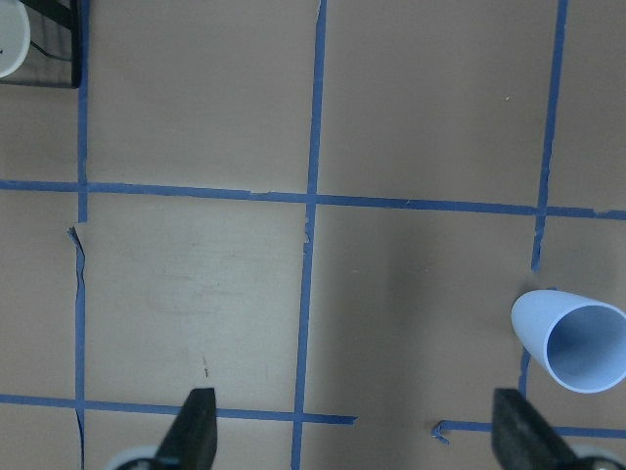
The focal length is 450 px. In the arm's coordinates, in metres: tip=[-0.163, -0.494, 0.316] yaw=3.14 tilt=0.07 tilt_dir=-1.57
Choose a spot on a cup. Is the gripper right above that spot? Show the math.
Cup: pixel (572, 333)
Where the gripper would land: (330, 277)
Error right in the image: about 0.245 m
Error up in the image: about -0.059 m
Image right, in the arm's axes = (cos(yaw), sin(yaw)) = (cos(3.14), sin(3.14)) = (-1.000, 0.002)
Image up, in the arm's axes = (-sin(yaw), cos(yaw)) = (-0.002, -1.000)
Move = error right * image right + error up * image up = 0.245 * (-1.000, 0.002) + (-0.059) * (-0.002, -1.000) = (-0.245, 0.059) m
Goal = tip + move = (-0.163, -0.494) + (-0.245, 0.059) = (-0.408, -0.435) m
Length of the move = sqrt((-0.245)^2 + 0.059^2) = 0.252 m
Lined up (within 0.02 m)? 0.252 >= 0.02, so no
